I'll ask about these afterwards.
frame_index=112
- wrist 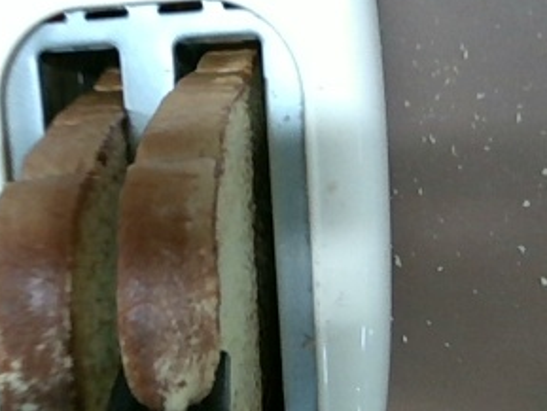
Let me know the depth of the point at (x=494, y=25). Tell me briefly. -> 34.3 centimetres, roughly.
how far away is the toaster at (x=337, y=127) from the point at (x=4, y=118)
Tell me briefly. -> About 9.8 centimetres, straight-line.
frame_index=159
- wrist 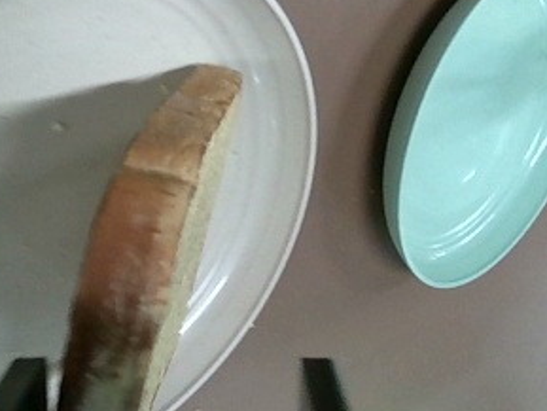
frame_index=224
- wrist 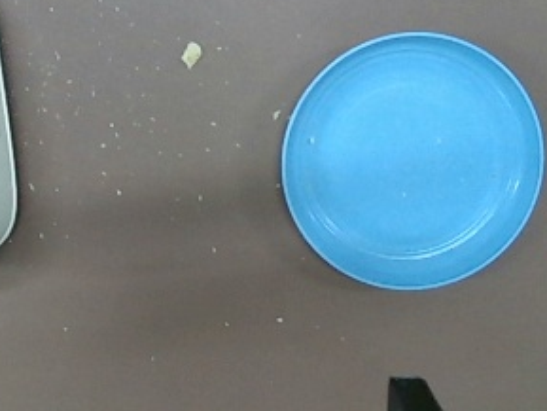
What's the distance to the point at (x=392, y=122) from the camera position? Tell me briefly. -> Roughly 57.3 centimetres from the viewpoint.
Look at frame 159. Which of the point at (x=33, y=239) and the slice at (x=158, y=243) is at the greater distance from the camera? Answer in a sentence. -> The point at (x=33, y=239) is further away.
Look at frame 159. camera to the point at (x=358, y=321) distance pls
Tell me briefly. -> 45.4 centimetres.
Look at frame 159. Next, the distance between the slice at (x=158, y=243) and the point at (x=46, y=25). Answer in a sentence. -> My estimate is 10.1 centimetres.
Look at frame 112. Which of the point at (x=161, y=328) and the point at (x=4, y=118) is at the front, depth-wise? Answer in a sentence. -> That would be the point at (x=161, y=328).
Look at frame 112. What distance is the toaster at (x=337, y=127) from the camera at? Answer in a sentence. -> Its depth is about 20.2 centimetres.
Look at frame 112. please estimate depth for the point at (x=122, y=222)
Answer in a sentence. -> The camera is 14.0 centimetres from the point at (x=122, y=222).
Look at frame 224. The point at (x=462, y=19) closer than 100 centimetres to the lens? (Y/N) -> Y
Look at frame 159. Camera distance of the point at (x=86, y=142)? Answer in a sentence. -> The point at (x=86, y=142) sits about 24.8 centimetres away.
